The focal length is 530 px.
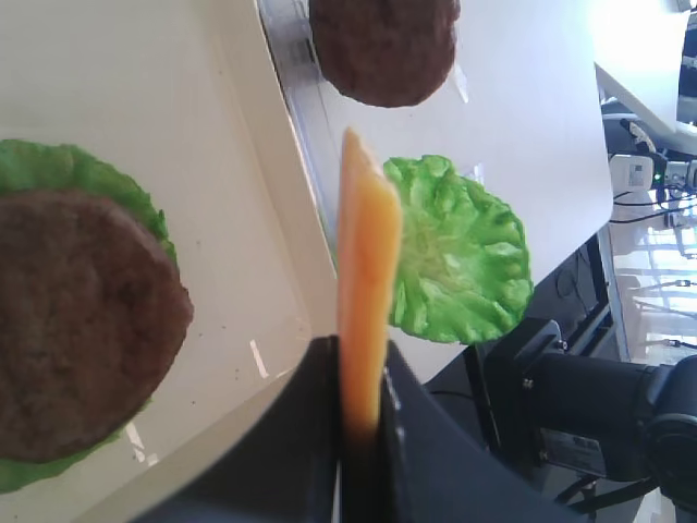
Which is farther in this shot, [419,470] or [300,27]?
[300,27]

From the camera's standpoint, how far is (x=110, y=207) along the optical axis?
183mm

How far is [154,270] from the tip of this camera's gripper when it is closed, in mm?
104

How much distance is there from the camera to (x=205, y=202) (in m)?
0.260

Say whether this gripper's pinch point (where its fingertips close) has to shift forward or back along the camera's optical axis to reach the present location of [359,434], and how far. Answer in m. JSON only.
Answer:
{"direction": "back", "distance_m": 0.037}

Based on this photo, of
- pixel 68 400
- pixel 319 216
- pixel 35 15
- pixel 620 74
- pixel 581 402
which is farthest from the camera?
pixel 620 74

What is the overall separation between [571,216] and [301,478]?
531 mm

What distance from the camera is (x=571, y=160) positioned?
1.782 ft

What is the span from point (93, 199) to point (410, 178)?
0.548 feet

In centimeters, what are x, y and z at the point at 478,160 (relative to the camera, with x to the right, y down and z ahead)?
(10.4, -6.3, 43.0)

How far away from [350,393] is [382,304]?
16 mm

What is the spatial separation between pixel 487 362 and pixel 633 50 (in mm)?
577

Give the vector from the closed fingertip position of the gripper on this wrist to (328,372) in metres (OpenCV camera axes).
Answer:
(-0.005, -0.003, -0.023)

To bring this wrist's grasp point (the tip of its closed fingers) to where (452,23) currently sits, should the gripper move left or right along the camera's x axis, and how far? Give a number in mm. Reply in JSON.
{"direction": "right", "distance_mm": 46}

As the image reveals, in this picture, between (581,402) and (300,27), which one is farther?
(581,402)

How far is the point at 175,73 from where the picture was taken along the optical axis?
250 millimetres

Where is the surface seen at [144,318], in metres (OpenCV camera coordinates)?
(-0.075, 0.029, 0.195)

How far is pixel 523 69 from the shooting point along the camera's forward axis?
0.479m

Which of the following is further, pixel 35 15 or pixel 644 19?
pixel 644 19

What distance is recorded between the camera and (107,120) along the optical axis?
22.9cm

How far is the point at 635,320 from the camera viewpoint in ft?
10.689

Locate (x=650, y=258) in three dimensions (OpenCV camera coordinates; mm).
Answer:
(1790, 120, 3203)

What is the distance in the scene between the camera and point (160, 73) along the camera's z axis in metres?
0.245

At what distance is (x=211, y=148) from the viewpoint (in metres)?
0.262

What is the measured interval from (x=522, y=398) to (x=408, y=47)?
12.45 inches

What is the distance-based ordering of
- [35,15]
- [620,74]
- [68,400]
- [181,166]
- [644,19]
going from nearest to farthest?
[68,400]
[35,15]
[181,166]
[620,74]
[644,19]
